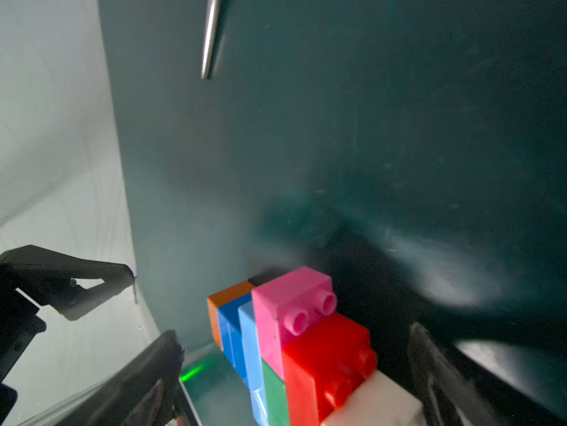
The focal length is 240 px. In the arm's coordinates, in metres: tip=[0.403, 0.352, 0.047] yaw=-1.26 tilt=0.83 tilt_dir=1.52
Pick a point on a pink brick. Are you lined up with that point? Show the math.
Pink brick: pixel (295, 299)
Where the gripper would land if lowered straight down: (291, 345)
Offset right in the picture ≈ -0.001 m
Offset up in the picture ≈ 0.016 m
Picture right, in the arm's axes = (cos(yaw), sin(yaw)) = (cos(-1.26), sin(-1.26)) = (0.306, -0.952)
Picture up, in the arm's axes = (-sin(yaw), cos(yaw)) = (0.952, 0.306)
Move = offset right × picture right + offset up × picture up = -0.001 × (0.306, -0.952) + 0.016 × (0.952, 0.306) = (0.015, 0.006) m
New position = tip + move = (0.403, 0.352) + (0.015, 0.006) = (0.418, 0.358) m
Length of the move = √(0.015² + 0.006²) = 0.016 m
Lined up (within 0.02 m)? 0.016 < 0.02, so yes
